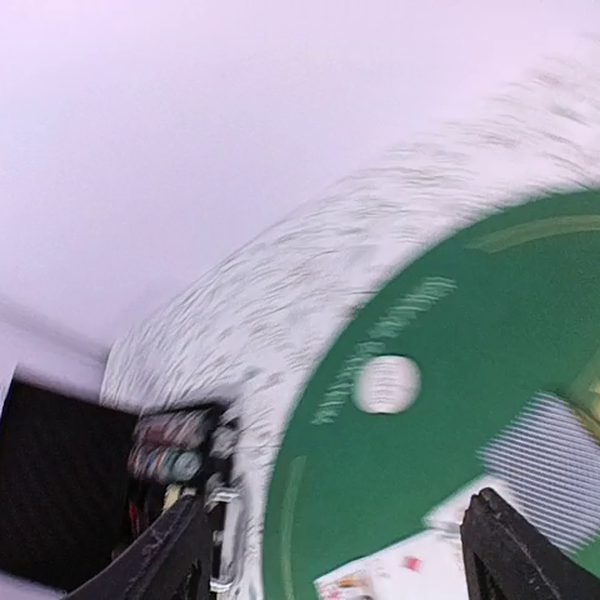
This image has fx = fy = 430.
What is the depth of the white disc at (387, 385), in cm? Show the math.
Physical size ≈ 4.7 cm
Edge pixels: (387, 356), (387, 413)
Size in pixels = 413 − 356 = 57 px
Depth = focal length × physical size ÷ size in pixels = 430 × 4.7 ÷ 57 = 35.5 cm
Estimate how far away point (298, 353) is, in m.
0.434
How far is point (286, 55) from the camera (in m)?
0.372
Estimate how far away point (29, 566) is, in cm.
39.2
